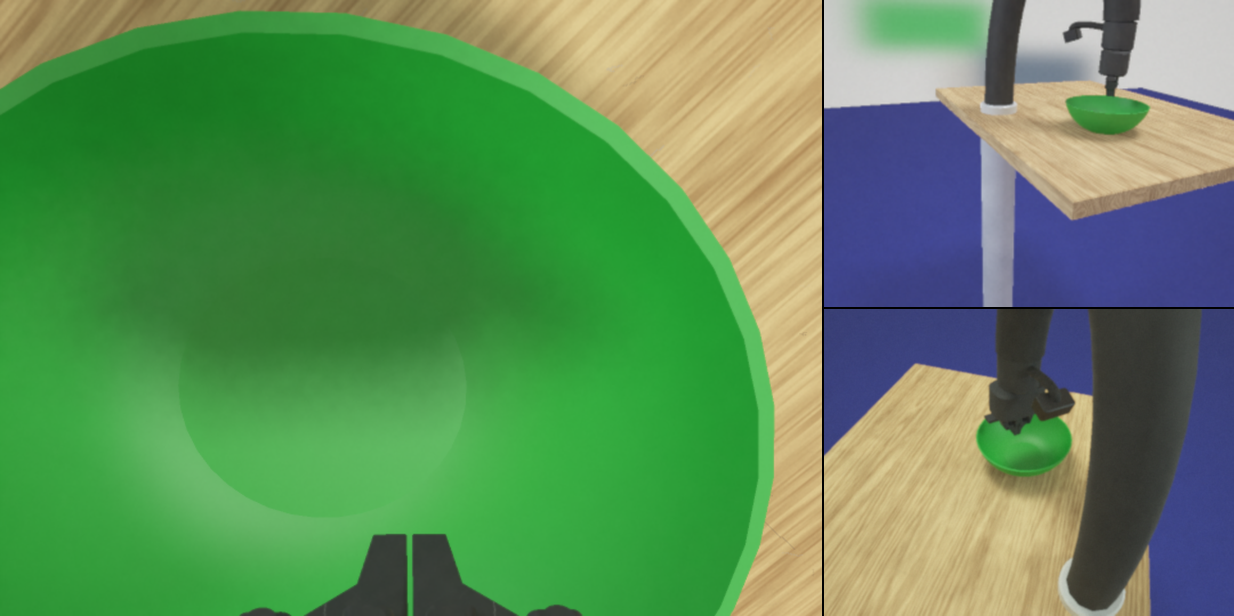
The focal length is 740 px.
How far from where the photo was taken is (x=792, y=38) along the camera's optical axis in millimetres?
169

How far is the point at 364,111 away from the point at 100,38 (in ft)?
0.215

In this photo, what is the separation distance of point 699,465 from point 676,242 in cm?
5.3

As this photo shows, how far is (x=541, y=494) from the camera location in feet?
0.614

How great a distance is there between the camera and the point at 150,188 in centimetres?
15.2

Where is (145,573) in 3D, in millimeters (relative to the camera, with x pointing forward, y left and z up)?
(186, 66, -67)

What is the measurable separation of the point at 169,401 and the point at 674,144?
13.7 centimetres

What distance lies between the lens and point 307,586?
0.198 meters

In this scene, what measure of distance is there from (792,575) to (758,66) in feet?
0.480

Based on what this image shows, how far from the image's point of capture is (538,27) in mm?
165

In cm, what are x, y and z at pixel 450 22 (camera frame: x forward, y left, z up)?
(16.4, -0.9, 6.3)

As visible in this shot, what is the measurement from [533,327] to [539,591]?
66 millimetres

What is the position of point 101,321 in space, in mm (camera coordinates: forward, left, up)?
(170, 71, -3)

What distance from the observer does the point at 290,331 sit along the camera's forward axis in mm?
181

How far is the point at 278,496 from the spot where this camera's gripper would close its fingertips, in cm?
7.8

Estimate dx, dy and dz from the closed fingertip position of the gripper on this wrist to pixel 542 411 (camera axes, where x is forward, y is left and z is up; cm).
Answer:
(5.7, -3.3, 2.1)

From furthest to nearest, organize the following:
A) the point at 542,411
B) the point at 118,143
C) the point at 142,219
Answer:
the point at 542,411, the point at 142,219, the point at 118,143

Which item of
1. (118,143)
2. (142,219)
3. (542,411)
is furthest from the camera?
(542,411)

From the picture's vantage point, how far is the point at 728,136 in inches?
6.89

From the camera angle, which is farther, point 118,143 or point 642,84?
point 642,84

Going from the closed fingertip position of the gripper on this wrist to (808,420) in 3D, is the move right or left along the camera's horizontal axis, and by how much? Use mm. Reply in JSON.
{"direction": "right", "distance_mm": 108}

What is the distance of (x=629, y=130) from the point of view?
0.569 feet

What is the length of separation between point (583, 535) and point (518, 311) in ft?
0.186

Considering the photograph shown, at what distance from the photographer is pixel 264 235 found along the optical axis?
171mm

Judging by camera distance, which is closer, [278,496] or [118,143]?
[118,143]
